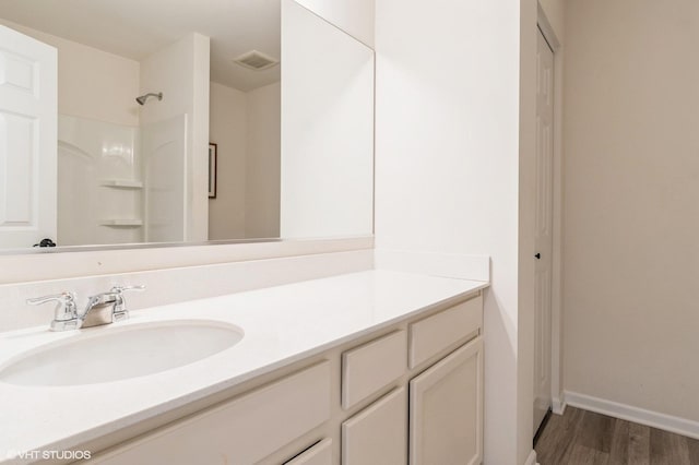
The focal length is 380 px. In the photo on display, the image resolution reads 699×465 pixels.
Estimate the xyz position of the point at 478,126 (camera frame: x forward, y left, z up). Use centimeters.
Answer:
(149, -51, 42)

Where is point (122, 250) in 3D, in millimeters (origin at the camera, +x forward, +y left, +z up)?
(997, 599, -48)

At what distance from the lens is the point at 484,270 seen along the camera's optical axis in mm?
1474

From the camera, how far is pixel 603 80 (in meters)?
2.11

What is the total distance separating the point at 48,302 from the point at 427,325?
959mm

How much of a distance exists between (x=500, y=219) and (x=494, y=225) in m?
0.03

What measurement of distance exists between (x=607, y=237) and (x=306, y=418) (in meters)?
2.09

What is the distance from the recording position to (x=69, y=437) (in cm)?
42

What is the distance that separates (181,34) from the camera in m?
1.16

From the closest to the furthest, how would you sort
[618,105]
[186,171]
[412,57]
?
1. [186,171]
2. [412,57]
3. [618,105]

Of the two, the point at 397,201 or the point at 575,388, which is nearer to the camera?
the point at 397,201

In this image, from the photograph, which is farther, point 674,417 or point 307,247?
point 674,417

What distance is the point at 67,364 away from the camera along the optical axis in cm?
77

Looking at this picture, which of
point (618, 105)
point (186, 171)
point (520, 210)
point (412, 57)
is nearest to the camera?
point (186, 171)

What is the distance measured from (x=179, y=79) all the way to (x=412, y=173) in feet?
3.25

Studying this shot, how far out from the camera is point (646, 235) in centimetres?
201

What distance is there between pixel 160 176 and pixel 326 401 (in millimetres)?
782

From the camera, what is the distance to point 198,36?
47.5 inches

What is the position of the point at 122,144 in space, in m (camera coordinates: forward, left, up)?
(1.02, 0.61, 0.24)

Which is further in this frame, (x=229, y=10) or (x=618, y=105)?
(x=618, y=105)

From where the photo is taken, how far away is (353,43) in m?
1.75

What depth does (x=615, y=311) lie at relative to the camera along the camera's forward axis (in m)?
2.10

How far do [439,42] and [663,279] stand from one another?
1.69 m
